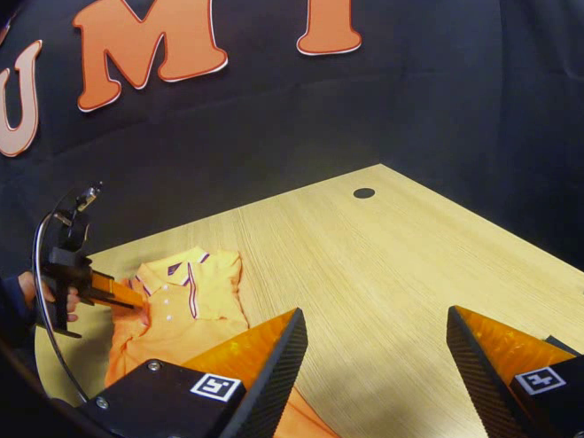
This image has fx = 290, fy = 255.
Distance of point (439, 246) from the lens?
42.3cm
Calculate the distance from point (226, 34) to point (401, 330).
65.3cm
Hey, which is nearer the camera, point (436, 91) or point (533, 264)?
Point (533, 264)
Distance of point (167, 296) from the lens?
45.8cm
